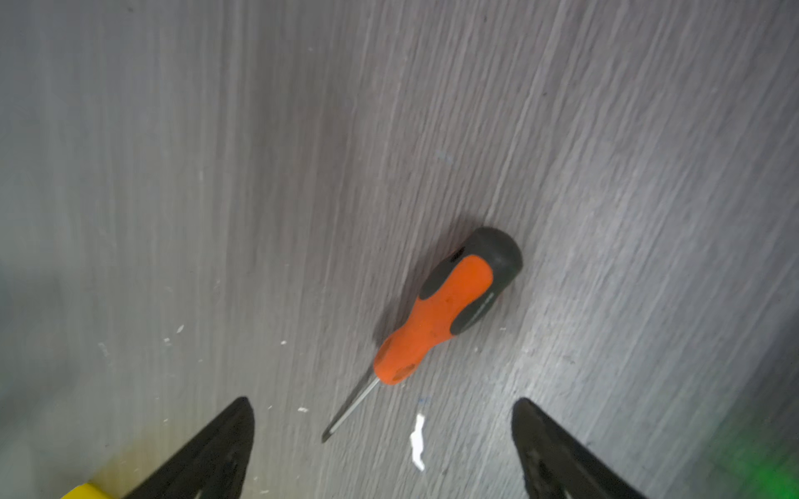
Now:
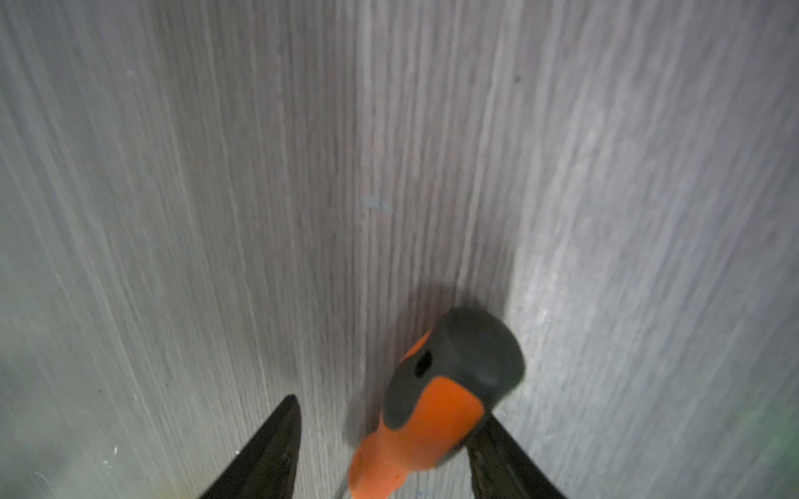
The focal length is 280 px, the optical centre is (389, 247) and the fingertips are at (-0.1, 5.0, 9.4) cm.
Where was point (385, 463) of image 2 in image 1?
[411, 335]
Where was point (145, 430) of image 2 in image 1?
[214, 312]
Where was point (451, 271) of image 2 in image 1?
[482, 210]
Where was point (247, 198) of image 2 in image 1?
[359, 139]
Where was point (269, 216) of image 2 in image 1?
[370, 153]
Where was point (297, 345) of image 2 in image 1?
[360, 252]
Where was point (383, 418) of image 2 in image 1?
[419, 296]
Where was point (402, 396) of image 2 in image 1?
[437, 274]
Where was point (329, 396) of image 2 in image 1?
[372, 299]
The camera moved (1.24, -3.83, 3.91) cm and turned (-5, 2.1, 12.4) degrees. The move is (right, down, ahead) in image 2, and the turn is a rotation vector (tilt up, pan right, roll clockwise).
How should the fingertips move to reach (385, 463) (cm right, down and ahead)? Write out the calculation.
Same point in image 1: (411, 335)
Lens distortion: small
Corrected for the turn = (411, 335) rotated by (5, -2.1, -12.4) degrees = (416, 303)
Shift in y = 303 − 463 = -160 px
Pixels from centre = 303 − 247 = 56 px
Depth = (focal length × move down − pixels from centre × move ahead) / shift = (280 × (-3.83) − 56 × 3.91) / (-160) = (-1072.4 − 218.96) / (-160) = -1291.36 / (-160) = 8.1 cm
Right of the camera ≈ -0.1 cm
Down from the camera ≈ 5.8 cm
From the fingertips = (right, down, depth) − fingertips = (-0.1, 5.8, 8.1) − (-0.1, 5.0, 9.4) = (0.0, 0.8, -1.3) cm
Between the fingers? yes
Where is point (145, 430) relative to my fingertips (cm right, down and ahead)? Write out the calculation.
Same point in image 1: (214, 312)
Lens distortion: small
Corrected for the turn = (214, 312) rotated by (5, -2.1, -12.4) degrees = (219, 325)
Shift in y = 325 − 430 = -105 px
Pixels from centre = 325 − 247 = 78 px
Depth = (focal length × move down − pixels from centre × move ahead) / shift = (280 × (-3.83) − 78 × 3.91) / (-105) = (-1072.4 − 304.98) / (-105) = -1377.38 / (-105) = 13.1 cm
Right of the camera ≈ -11.4 cm
Down from the camera ≈ 8.0 cm
From the fingertips = (right, down, depth) − fingertips = (-11.4, 8.0, 13.1) − (-0.1, 5.0, 9.4) = (-11.3, 3.0, 3.7) cm
Between the fingers? no
